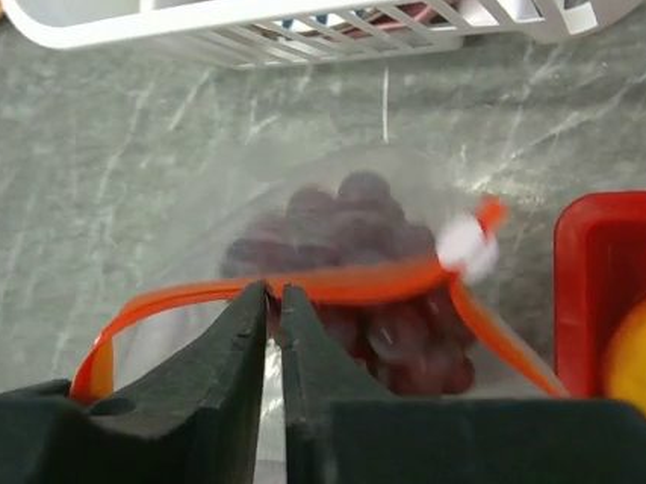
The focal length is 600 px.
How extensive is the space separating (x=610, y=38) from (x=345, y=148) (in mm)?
172

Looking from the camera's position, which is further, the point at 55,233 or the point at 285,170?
the point at 55,233

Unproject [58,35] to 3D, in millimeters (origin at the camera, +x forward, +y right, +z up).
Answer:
(323, -149, 116)

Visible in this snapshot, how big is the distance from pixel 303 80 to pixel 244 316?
0.339 m

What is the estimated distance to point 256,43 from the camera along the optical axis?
1.215 ft

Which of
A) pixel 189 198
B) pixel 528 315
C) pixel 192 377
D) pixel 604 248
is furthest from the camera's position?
pixel 189 198

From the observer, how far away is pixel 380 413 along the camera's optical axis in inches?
1.61

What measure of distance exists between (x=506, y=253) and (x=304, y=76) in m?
0.192

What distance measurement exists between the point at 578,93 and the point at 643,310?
135mm

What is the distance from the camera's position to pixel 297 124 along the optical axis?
17.20 inches

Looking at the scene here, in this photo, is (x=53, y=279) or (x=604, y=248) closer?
(x=604, y=248)

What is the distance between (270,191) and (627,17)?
24.9 centimetres

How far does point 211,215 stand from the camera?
1.546 feet

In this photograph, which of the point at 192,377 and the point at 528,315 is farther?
the point at 528,315

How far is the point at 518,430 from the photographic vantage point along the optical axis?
34 mm

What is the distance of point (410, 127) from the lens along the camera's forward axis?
0.397 m

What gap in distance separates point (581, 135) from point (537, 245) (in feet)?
0.224

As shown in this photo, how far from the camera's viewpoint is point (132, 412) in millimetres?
75

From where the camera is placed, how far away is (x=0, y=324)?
596mm

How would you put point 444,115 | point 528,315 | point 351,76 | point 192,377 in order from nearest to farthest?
point 192,377 < point 528,315 < point 444,115 < point 351,76

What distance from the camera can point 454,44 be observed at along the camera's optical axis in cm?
35.6

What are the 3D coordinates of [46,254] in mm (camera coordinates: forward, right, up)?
(565, -270, -13)

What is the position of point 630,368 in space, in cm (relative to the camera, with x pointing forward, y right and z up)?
(28.2, 14.2, -5.8)
